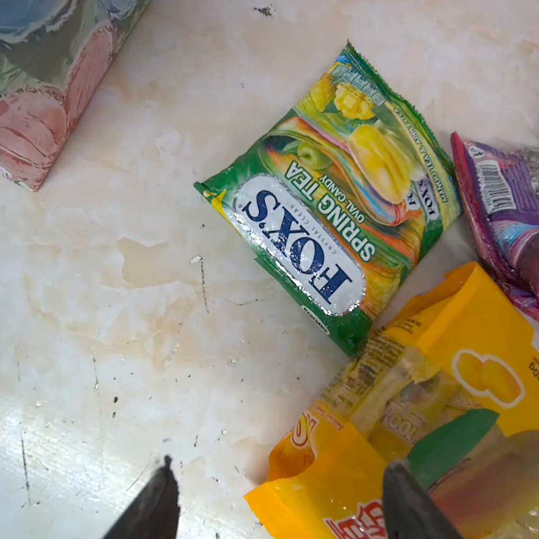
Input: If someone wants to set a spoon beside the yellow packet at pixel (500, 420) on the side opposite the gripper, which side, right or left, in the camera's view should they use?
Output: right
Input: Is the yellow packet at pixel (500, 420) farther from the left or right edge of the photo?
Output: left
